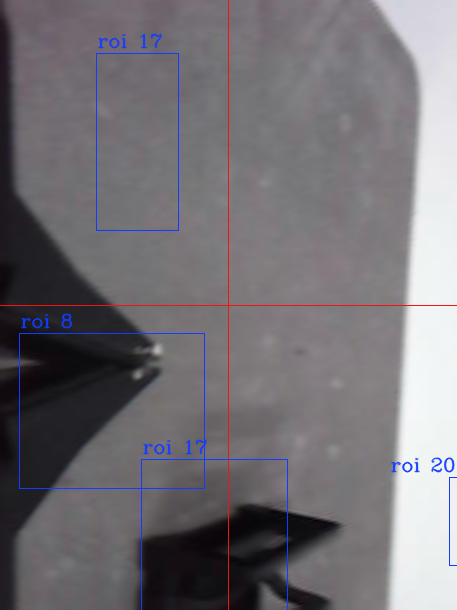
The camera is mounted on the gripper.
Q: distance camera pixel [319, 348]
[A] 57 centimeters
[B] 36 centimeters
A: A
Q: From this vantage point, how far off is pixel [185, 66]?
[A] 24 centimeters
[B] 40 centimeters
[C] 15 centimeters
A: B
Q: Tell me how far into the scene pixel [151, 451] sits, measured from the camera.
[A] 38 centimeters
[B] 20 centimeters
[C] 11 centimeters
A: A
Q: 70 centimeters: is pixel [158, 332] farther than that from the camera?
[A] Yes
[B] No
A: B
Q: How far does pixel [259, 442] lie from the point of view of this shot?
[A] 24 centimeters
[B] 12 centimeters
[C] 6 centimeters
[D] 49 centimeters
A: D
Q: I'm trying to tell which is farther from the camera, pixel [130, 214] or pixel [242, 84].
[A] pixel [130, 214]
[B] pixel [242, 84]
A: B
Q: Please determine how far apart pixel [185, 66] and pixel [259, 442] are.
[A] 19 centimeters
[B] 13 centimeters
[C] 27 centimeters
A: C
